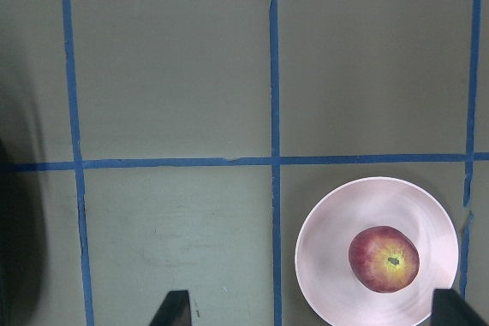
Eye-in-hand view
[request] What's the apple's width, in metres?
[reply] about 0.078 meters
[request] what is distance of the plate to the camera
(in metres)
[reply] about 0.502 meters
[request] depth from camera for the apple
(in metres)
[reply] about 0.432 meters
